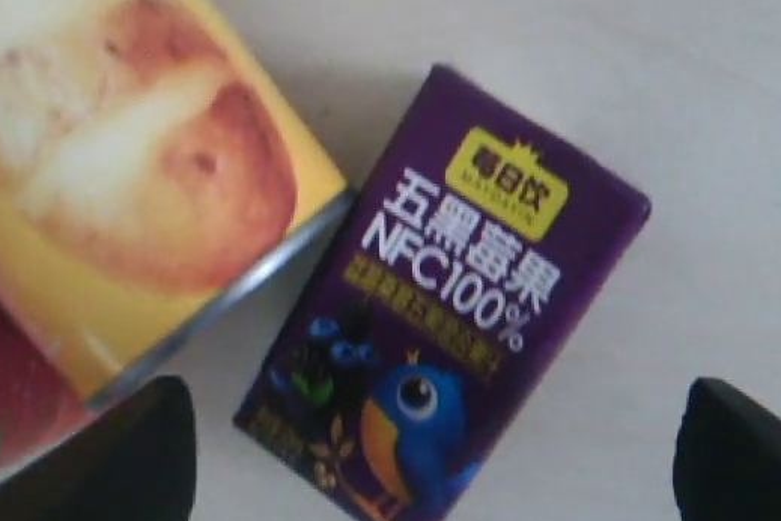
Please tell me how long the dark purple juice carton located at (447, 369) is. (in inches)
3.5 in

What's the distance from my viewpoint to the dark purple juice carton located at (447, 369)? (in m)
0.147 m

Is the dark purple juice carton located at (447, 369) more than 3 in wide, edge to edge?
no

